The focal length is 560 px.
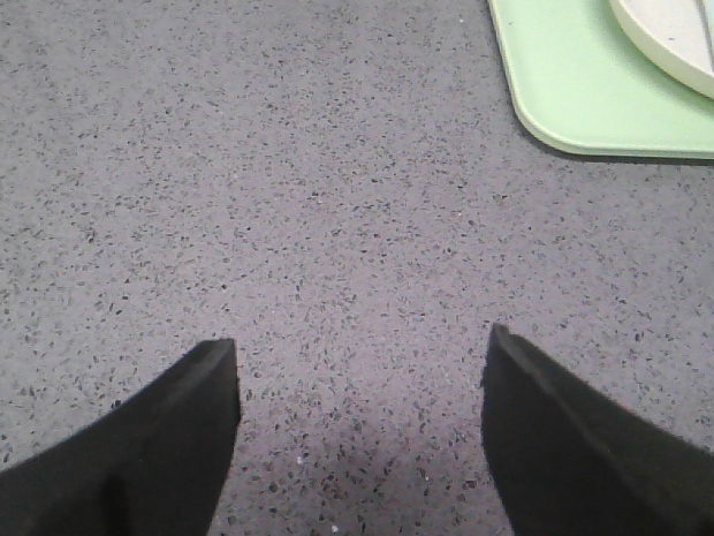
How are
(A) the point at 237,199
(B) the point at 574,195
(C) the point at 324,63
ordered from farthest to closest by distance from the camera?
1. (C) the point at 324,63
2. (B) the point at 574,195
3. (A) the point at 237,199

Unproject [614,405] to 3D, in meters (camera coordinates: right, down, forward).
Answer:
(0.039, 0.021, 0.087)

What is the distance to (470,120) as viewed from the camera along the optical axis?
1.032 ft

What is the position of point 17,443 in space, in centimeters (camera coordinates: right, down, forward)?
(-12.3, 6.3, 21.0)

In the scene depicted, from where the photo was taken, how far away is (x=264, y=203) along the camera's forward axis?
0.895 feet

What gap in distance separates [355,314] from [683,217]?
181 millimetres

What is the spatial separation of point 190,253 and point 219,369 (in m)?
0.161

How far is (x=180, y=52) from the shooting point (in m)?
0.323

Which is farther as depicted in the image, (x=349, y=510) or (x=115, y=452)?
(x=349, y=510)

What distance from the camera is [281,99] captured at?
1.018ft

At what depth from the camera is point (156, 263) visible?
251 mm

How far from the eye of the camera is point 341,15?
1.162ft

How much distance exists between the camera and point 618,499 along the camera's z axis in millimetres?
71

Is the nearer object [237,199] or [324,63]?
[237,199]

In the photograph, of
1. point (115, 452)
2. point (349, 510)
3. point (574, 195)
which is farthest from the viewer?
point (574, 195)

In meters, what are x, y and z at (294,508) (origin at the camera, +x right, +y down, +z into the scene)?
(-0.022, 0.085, 0.206)

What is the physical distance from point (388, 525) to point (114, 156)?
0.690 feet

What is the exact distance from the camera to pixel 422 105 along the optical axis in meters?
0.318

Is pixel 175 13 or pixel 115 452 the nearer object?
pixel 115 452

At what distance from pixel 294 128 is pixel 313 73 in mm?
46

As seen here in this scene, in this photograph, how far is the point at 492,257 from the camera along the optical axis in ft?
0.880

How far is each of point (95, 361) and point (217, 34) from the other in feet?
0.680

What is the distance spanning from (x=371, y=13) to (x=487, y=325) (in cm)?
22.3
